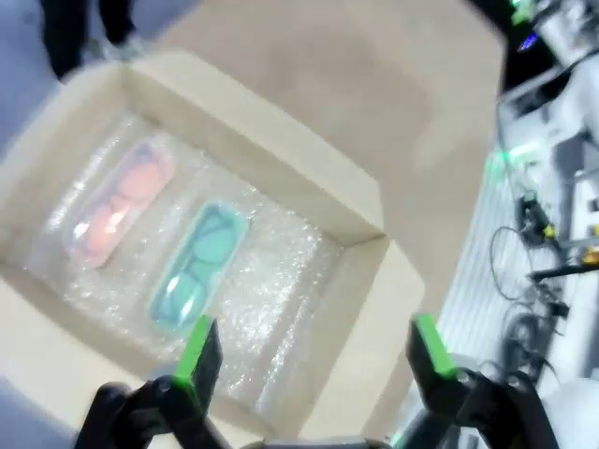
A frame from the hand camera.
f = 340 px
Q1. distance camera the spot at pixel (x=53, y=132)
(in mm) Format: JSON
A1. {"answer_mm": 275}

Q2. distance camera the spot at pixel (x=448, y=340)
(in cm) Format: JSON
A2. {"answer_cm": 67.7}

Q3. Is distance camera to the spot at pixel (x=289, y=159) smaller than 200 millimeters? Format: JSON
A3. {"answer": false}

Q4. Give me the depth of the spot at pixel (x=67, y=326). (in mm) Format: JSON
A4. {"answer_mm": 263}

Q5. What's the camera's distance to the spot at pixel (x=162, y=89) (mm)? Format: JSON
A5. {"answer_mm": 340}

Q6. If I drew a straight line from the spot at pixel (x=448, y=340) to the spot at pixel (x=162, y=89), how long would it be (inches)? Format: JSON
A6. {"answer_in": 28.2}

